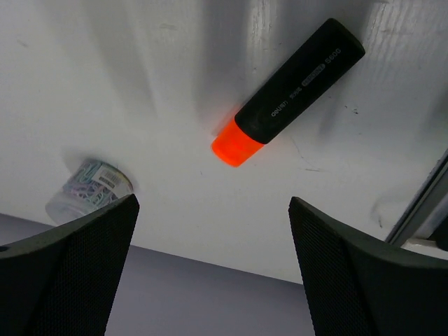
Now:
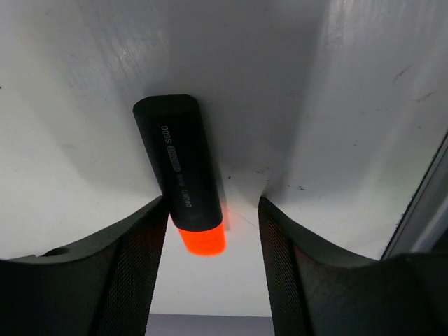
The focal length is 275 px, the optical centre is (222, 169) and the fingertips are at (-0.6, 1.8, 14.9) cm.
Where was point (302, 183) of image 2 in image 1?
[359, 106]
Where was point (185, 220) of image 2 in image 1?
[252, 122]
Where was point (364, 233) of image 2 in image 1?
[388, 190]
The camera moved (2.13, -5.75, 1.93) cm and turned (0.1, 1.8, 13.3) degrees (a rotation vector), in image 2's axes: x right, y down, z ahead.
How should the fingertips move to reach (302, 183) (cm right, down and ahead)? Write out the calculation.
In image 1: (359, 106)
Lens distortion: small
Without the rotation = (359, 106) rotated by (-0.1, -1.8, -13.3) degrees = (331, 79)
Disparity in y = 79 - 183 = -104 px
Pixels from centre = 79 - 169 = -90 px
Depth = (focal length * move down - pixels from centre * move ahead) / disparity = (275 * (-5.75) - (-90) * 1.93) / (-104) = (-1581.25 - (-173.7)) / (-104) = -1407.55 / (-104) = 13.5 cm
Right of the camera = (x - centre x) * depth / focal length = (302 - 222) * 13.5 / 275 = 3.9 cm
Down from the camera = (y - centre y) * depth / focal length = (183 - 169) * 13.5 / 275 = 0.7 cm
Offset = (right, down, depth) - fingertips = (3.9, 0.7, 13.5) - (-0.6, 1.8, 14.9) = (4.5, -1.1, -1.4) cm
Would the fingertips close on that exact spot? maybe
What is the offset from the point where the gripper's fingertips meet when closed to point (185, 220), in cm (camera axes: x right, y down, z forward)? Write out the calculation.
In image 1: (252, 122)
Lens distortion: small
Without the rotation = (252, 122) rotated by (-0.1, -1.8, -13.3) degrees = (232, 118)
Disparity in y = 118 - 220 = -102 px
Pixels from centre = 118 - 169 = -51 px
Depth = (focal length * move down - pixels from centre * move ahead) / disparity = (275 * (-5.75) - (-51) * 1.93) / (-102) = (-1581.25 - (-98.43)) / (-102) = -1482.82 / (-102) = 14.5 cm
Right of the camera = (x - centre x) * depth / focal length = (185 - 222) * 14.5 / 275 = -2.0 cm
Down from the camera = (y - centre y) * depth / focal length = (220 - 169) * 14.5 / 275 = 2.7 cm
Offset = (right, down, depth) - fingertips = (-2.0, 2.7, 14.5) - (-0.6, 1.8, 14.9) = (-1.4, 0.9, -0.4) cm
Would the fingertips close on that exact spot? yes
